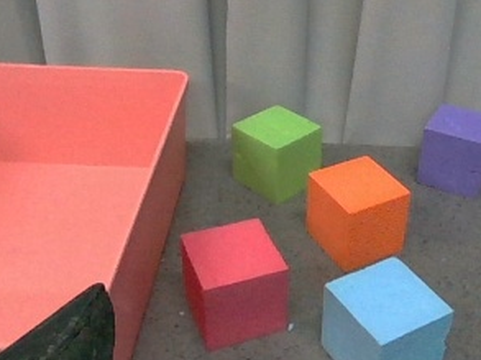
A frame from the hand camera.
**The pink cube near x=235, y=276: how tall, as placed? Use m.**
0.062

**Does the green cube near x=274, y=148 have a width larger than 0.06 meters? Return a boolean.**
True

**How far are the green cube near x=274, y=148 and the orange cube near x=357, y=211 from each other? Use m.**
0.116

